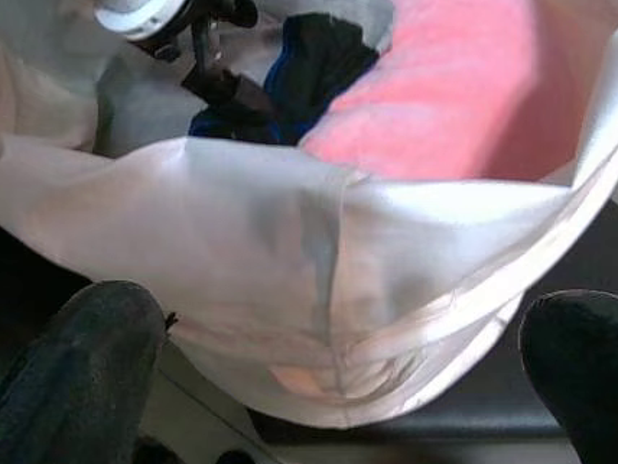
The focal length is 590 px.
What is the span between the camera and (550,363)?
9.3 cm

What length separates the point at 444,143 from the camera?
1.203 feet

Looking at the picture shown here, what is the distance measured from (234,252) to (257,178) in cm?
3.4

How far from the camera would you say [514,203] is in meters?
0.206

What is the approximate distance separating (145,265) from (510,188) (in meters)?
0.159

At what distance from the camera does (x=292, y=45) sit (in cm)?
41.1

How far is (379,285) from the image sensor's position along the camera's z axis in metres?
0.238

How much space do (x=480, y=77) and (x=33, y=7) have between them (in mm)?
286

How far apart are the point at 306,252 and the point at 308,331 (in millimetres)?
47

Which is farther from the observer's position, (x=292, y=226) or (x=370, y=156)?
(x=370, y=156)

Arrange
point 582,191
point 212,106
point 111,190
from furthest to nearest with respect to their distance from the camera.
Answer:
point 212,106 → point 111,190 → point 582,191

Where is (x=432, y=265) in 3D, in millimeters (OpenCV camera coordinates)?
(49, 13, 230)

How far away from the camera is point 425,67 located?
38.8 cm

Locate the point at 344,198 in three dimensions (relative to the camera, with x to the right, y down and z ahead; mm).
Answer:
(13, -12, 223)

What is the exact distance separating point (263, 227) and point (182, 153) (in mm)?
53

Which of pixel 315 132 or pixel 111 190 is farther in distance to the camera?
pixel 315 132

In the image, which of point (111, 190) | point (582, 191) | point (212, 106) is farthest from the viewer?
point (212, 106)

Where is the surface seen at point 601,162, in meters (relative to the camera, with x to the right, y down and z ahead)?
(0.103, -0.024, 0.206)

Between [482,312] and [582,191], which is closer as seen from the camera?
[582,191]

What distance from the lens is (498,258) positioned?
232mm

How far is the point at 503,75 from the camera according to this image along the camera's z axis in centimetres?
37.9

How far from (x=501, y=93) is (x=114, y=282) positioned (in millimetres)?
332

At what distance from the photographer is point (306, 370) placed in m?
0.312
